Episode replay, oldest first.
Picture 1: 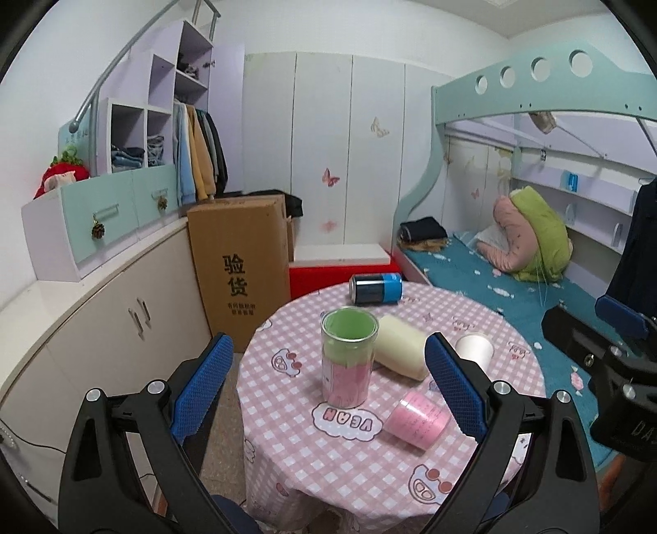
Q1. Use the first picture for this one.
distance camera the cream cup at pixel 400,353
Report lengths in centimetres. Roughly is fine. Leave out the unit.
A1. 35

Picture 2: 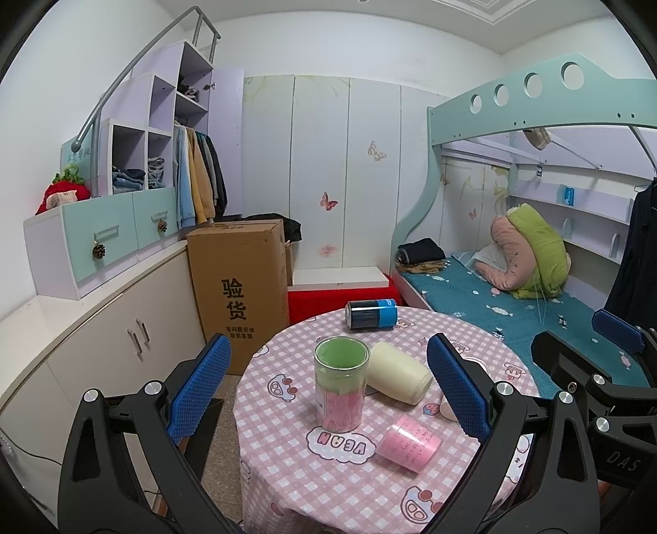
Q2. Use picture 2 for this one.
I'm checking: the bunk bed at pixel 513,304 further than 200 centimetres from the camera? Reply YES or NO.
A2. NO

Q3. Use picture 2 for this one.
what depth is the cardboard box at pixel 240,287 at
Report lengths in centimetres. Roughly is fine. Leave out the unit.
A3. 115

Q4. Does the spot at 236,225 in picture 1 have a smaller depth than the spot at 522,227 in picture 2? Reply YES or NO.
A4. YES

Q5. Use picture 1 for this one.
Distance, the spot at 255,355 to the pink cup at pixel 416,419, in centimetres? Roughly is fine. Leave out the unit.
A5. 29

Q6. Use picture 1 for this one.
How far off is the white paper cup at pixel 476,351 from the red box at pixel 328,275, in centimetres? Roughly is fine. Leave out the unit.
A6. 127

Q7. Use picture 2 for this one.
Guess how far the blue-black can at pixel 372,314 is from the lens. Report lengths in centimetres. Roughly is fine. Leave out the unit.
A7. 55

